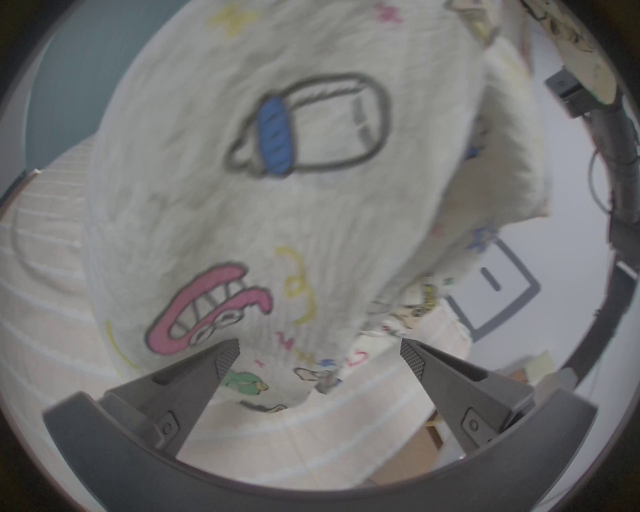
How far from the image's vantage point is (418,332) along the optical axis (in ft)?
1.620

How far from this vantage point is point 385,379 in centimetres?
32.0

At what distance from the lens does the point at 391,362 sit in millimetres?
362

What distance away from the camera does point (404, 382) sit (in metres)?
0.335

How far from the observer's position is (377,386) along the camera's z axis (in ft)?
0.985

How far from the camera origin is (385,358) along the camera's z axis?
36.4 centimetres

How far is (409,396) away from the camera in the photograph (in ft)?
1.020

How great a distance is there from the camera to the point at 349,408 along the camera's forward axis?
0.244 metres

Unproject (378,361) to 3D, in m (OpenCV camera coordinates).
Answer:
(0.138, 0.244, 0.350)

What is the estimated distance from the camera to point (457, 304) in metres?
0.777
